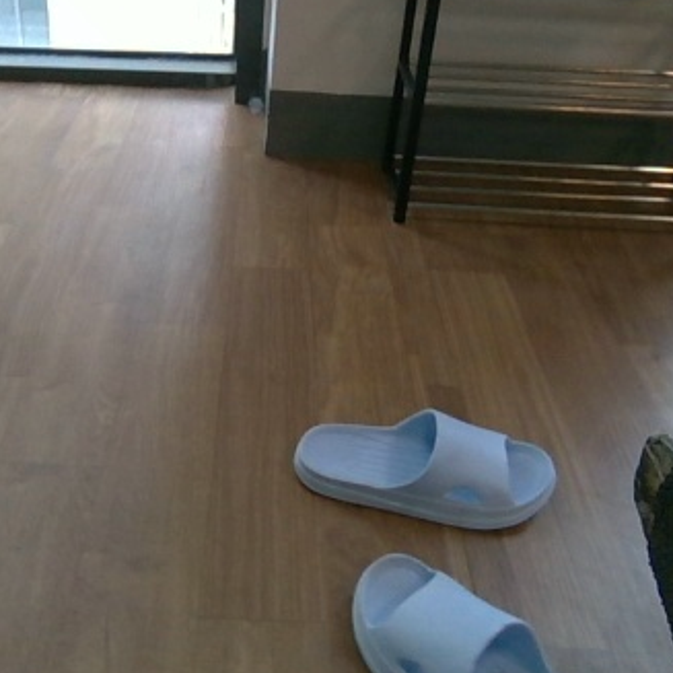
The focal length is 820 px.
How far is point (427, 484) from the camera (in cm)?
72.6
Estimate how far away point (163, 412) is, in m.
0.848
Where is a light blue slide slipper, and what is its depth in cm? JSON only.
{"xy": [443, 470], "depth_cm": 72.4}
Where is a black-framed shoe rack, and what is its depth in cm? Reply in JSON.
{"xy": [599, 192], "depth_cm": 130.1}
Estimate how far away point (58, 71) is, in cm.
173.5
